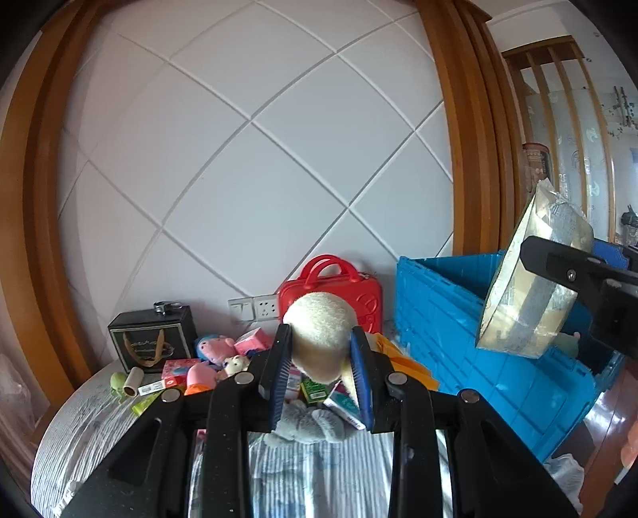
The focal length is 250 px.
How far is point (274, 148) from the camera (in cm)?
65.8
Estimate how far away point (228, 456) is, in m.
0.042
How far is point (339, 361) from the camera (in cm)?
11.0
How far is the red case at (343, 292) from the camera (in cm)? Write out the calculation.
Actual size ~ 27.7 cm
Edges: (284, 283), (382, 298)
Size in pixels = sqrt((382 - 284)**2 + (298 - 283)**2) = 99 px
Depth = focal length * actual size / size in pixels = 250 * 27.7 / 99 = 69.9 cm
